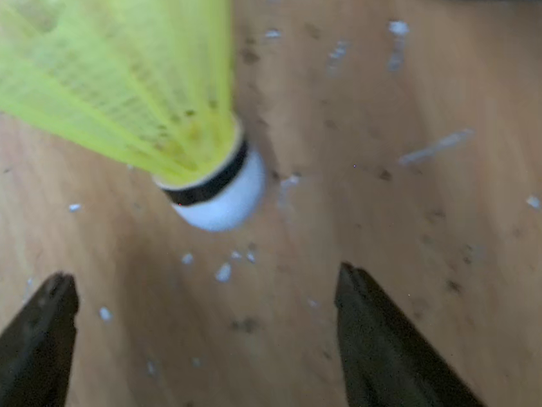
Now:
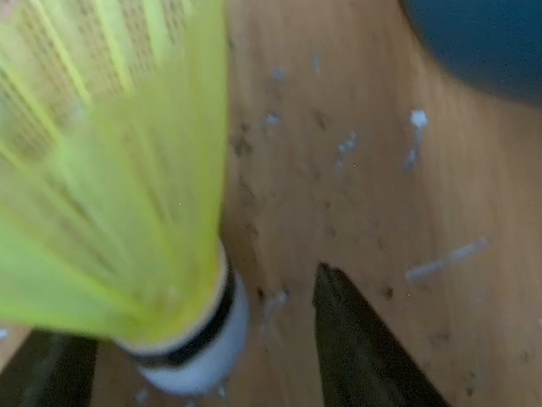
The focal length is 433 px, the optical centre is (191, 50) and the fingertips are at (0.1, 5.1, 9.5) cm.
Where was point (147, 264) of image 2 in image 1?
[181, 127]
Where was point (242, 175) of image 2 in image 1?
[252, 80]
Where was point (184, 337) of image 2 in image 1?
[212, 176]
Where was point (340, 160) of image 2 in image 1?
[332, 65]
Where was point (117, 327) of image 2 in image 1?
[153, 166]
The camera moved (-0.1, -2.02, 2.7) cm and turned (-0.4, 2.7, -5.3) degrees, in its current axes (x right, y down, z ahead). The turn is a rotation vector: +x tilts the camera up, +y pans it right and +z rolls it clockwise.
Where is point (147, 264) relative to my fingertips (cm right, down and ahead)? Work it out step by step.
In image 1: (181, 127)
Lens distortion: small
With the camera's turn undone = (181, 127) rotated by (0.4, -2.7, 5.3) degrees = (154, 122)
Shift in y = 122 - 264 = -142 px
Pixels from centre = 122 - 50 = 72 px
Depth = (focal length * move down - pixels from centre * move ahead) / shift = (433 * (-2.02) - 72 * 2.7) / (-142) = (-874.66 - 194.4) / (-142) = -1069.06 / (-142) = 7.5 cm
Right of the camera ≈ -0.8 cm
Down from the camera ≈ 3.5 cm
From the fingertips = (right, down, depth) - fingertips = (-0.8, 3.5, 7.5) - (0.1, 5.1, 9.5) = (-0.9, -1.6, -2.0) cm
If I closed now, would that point be between the fingertips? no
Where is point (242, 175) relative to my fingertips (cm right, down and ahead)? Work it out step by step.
In image 1: (252, 80)
Lens distortion: small
With the camera's turn undone = (252, 80) rotated by (0.4, -2.7, 5.3) degrees = (228, 81)
Shift in y = 81 - 175 = -94 px
Pixels from centre = 81 - 50 = 31 px
Depth = (focal length * move down - pixels from centre * move ahead) / shift = (433 * (-2.02) - 31 * 2.7) / (-94) = (-874.66 - 83.7) / (-94) = -958.36 / (-94) = 10.2 cm
Right of the camera ≈ 1.2 cm
Down from the camera ≈ 2.7 cm
From the fingertips = (right, down, depth) - fingertips = (1.2, 2.7, 10.2) - (0.1, 5.1, 9.5) = (1.1, -2.4, 0.7) cm
If I closed now, would that point be between the fingertips? no
